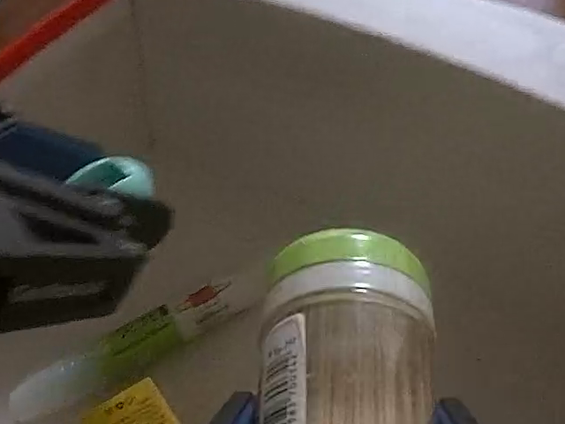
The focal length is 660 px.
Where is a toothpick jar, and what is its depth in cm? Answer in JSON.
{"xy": [346, 405], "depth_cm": 11.7}
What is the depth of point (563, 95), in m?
0.387
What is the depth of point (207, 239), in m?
0.304
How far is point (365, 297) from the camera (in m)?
0.133
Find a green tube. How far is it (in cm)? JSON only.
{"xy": [152, 335], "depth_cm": 25.5}
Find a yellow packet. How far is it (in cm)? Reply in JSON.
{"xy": [130, 414], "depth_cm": 21.8}
